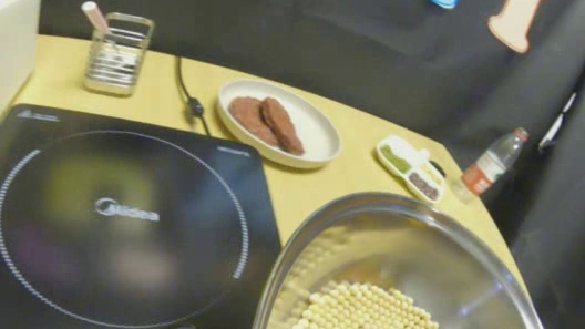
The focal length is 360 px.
Query: What is the distance between the camera and the round stainless-steel pot near (484, 301)?
Result: 0.260 m, roughly.
Query: What is the distance between the camera and the spot at (136, 146)?
Result: 0.323 m, roughly.
Query: What is the distance between the camera and the spot at (351, 171)?
Result: 0.599 m, roughly.
Query: What is the distance between the camera and the spot at (496, 176)?
Result: 0.715 m, roughly.
Query: What is the distance between the camera and the spot at (370, 304)?
Result: 0.236 m, roughly.
Query: What is the distance between the camera and the spot at (255, 165)?
Result: 0.391 m, roughly.
Query: How much extra distance from the camera does the spot at (11, 8) have compared with the spot at (81, 276)?
Result: by 0.075 m
Query: distance from the round stainless-steel pot near (484, 301) to the spot at (351, 171)?
Result: Estimated: 0.367 m.
